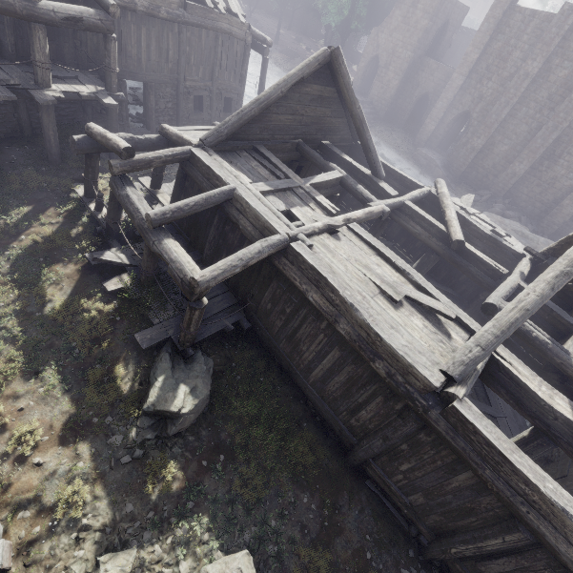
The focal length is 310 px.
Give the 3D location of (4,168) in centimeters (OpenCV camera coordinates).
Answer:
(-983, -411, 1040)

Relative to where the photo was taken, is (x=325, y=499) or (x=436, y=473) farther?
(x=325, y=499)

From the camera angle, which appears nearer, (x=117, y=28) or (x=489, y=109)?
(x=117, y=28)

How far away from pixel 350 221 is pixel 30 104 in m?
13.0

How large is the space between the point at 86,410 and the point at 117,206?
557 cm

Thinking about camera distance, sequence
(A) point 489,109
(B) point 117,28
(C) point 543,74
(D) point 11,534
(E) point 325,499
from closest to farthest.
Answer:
(D) point 11,534 < (E) point 325,499 < (B) point 117,28 < (C) point 543,74 < (A) point 489,109

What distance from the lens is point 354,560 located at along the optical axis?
21.7 feet

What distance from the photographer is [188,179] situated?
31.9 feet

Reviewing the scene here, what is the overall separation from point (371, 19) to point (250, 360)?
144 feet

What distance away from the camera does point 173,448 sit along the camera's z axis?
682 centimetres

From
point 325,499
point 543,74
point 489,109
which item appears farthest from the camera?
point 489,109

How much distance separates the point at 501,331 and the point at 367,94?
37.3 metres

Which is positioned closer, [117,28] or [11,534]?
[11,534]

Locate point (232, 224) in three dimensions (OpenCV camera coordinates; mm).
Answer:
(-1568, -1771, 8715)

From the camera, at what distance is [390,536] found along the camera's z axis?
7121 millimetres

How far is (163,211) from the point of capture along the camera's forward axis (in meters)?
7.32

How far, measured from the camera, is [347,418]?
7.68 meters

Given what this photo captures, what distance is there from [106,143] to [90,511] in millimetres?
8755

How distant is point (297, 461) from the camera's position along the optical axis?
24.1 ft

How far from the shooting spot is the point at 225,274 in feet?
21.5

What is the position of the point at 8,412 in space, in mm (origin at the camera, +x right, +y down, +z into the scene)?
(-5816, 2629, 6212)

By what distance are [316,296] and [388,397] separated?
2691mm

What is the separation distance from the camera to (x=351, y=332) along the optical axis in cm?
679
